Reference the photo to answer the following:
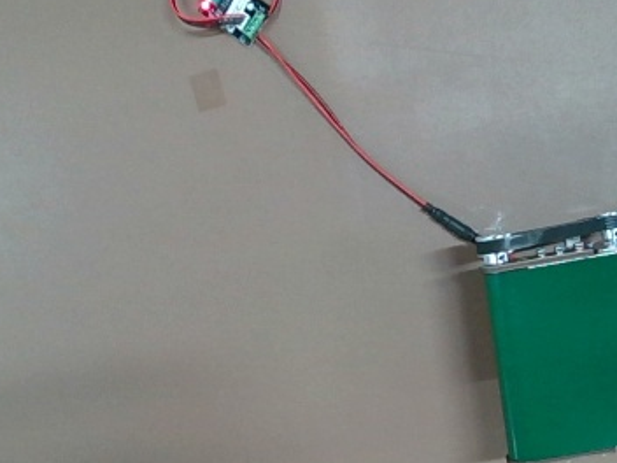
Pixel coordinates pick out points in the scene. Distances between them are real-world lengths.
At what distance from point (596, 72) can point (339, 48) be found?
21.0 centimetres

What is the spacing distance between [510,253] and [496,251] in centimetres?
1.1

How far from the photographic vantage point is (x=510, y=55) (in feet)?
1.845

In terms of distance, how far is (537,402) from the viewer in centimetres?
50.3

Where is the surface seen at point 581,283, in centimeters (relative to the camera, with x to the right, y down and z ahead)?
(20.2, 3.9, 50.0)

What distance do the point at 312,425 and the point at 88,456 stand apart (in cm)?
19.7

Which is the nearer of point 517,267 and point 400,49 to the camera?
point 517,267

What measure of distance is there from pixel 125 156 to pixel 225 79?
10.3 centimetres

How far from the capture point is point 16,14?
56.3 cm

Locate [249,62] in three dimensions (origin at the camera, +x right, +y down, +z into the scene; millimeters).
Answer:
(-47, -134, 563)

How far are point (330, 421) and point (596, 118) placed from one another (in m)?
0.335

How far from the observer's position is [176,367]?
57.1 cm

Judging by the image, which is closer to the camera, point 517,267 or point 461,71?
point 517,267

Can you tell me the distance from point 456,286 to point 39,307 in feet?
1.154

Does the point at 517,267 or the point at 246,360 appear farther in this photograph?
the point at 246,360

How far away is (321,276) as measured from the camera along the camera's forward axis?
1.866 feet

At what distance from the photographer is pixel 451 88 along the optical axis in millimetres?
563

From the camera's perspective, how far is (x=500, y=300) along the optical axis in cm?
50.2

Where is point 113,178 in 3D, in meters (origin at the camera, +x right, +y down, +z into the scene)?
(-0.160, -0.043, 0.566)

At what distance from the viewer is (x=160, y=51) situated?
1.848 ft

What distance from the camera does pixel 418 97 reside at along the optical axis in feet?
1.849
